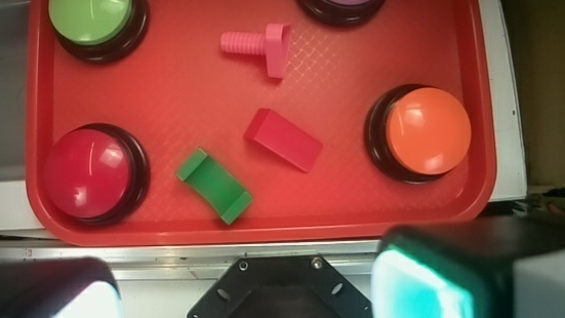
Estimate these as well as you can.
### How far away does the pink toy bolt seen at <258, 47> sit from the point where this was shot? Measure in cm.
28.6 centimeters.

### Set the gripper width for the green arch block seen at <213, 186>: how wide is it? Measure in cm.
3.0 centimeters.

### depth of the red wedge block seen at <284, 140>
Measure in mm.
291 millimeters.

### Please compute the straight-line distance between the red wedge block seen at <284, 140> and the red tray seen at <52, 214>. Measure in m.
0.211 meters.

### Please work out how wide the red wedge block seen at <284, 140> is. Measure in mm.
31 millimeters.

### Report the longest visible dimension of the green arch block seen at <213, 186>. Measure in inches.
2.5 inches.

